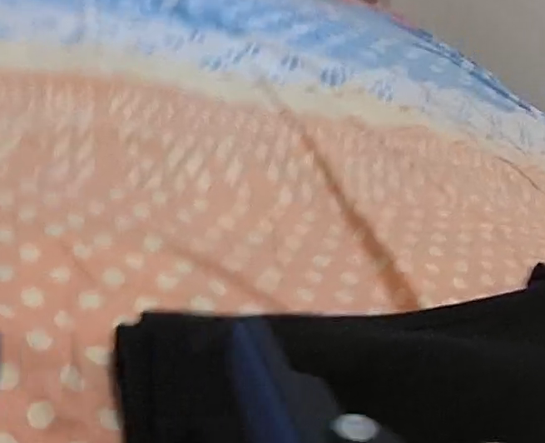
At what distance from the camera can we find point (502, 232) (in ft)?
1.188

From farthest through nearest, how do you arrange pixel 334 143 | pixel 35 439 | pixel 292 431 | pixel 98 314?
1. pixel 334 143
2. pixel 98 314
3. pixel 35 439
4. pixel 292 431

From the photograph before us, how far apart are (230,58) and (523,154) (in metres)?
0.405

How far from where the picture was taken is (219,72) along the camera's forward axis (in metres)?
0.473

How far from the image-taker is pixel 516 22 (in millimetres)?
1924

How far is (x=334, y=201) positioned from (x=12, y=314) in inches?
8.64

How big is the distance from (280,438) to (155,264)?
0.500ft

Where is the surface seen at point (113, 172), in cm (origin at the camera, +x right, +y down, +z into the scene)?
(-8.9, -2.7, 27.5)

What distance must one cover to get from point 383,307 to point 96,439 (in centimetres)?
16.3

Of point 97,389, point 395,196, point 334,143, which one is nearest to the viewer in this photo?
point 97,389

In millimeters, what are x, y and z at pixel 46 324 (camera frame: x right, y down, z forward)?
(-81, 39, 171)

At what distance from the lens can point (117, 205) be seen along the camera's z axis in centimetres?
25.3

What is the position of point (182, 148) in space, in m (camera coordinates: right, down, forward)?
(-0.058, -0.047, 0.325)

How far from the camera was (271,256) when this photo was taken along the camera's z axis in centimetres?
26.4

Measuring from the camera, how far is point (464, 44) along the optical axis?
7.383 ft

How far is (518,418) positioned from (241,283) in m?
0.140

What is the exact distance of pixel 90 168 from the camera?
0.271 metres

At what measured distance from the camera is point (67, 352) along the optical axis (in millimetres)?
165

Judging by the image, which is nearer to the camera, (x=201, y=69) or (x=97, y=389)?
(x=97, y=389)

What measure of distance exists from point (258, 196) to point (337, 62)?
39.7 centimetres

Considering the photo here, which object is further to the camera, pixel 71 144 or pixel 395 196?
pixel 395 196

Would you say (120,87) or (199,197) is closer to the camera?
(199,197)

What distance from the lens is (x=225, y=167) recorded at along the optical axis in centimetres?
32.4
